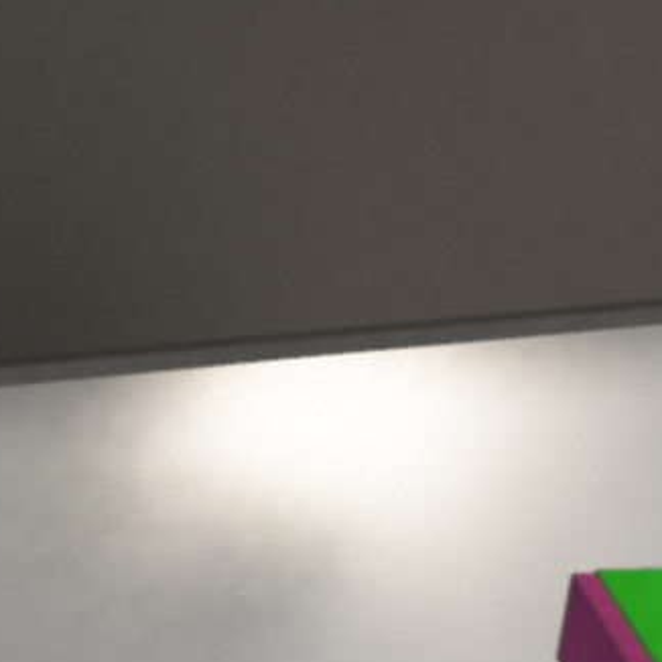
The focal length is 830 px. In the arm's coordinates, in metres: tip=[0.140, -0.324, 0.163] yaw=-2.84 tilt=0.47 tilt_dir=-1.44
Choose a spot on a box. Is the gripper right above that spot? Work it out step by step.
Box: pixel (204, 114)
Spot straight below the gripper: (196, 499)
Gap right in the image ≈ -0.004 m
Gap up in the image ≈ 0.049 m
Image right, in the arm's axes = (cos(yaw), sin(yaw)) = (cos(-2.84), sin(-2.84)) = (-0.955, -0.297)
Image up, in the arm's axes = (-sin(yaw), cos(yaw)) = (0.297, -0.955)
Move = gap right × image right + gap up × image up = -0.004 × (-0.955, -0.297) + 0.049 × (0.297, -0.955) = (0.018, -0.046) m
New position = tip + move = (0.140, -0.324) + (0.018, -0.046) = (0.158, -0.370) m
Length of the move = √(0.018² + (-0.046)²) = 0.049 m
Lined up (within 0.02 m)? 0.049 ≥ 0.02, so no
